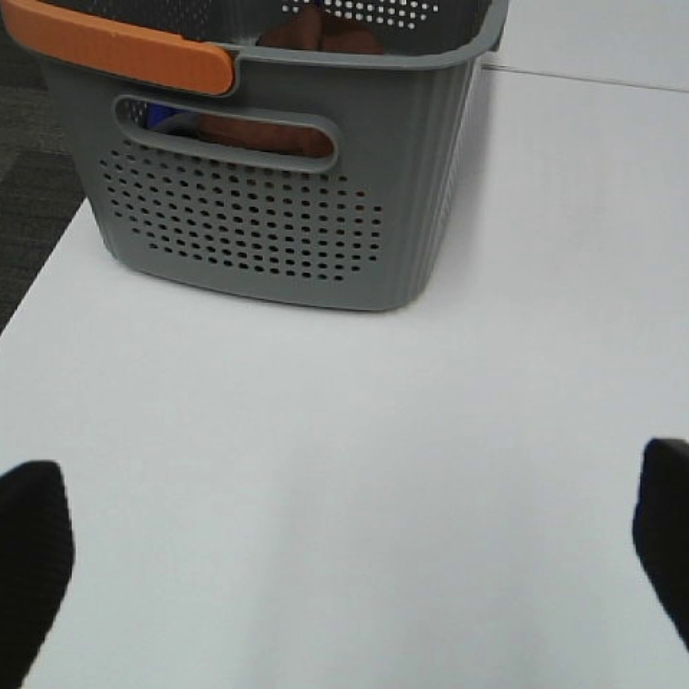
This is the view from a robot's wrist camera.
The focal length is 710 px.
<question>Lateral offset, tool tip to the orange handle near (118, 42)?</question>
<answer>left: 10.1 centimeters</answer>
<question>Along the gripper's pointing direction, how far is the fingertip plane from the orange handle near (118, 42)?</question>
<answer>25.1 centimeters</answer>
